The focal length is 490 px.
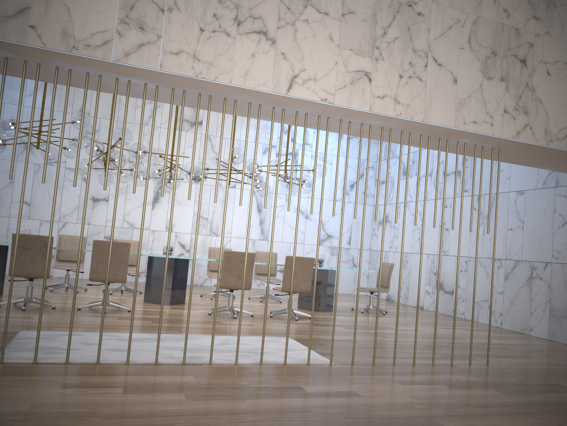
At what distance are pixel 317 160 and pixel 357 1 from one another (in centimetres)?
855

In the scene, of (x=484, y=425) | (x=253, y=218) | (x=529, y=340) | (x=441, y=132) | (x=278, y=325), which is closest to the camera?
(x=484, y=425)

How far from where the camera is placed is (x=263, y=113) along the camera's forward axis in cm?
518

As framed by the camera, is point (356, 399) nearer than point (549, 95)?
Yes

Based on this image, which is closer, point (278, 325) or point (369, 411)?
point (369, 411)

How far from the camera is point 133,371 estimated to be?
4.02 metres

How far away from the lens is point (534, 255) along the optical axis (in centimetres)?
841

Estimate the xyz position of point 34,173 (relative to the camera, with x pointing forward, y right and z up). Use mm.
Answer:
(11019, -5598, 888)

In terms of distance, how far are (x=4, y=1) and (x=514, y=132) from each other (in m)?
4.98

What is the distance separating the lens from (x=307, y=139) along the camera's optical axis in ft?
43.4

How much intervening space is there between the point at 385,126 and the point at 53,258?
8764mm

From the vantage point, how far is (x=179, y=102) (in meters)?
5.04

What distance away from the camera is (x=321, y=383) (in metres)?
4.17

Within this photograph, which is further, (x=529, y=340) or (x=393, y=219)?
(x=393, y=219)

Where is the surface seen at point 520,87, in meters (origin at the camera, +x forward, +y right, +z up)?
(5.41, 2.61, 1.38)

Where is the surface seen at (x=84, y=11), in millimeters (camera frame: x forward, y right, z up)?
(3944, -1594, 1617)

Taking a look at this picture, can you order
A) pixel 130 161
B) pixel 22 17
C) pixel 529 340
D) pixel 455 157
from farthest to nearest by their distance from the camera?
pixel 130 161 > pixel 455 157 > pixel 529 340 > pixel 22 17

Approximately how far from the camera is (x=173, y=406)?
10.7ft

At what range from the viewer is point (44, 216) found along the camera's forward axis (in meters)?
11.0

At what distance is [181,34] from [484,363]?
15.6ft

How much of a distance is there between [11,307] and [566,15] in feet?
25.7

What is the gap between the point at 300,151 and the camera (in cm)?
1315

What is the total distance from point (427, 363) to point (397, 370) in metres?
0.64
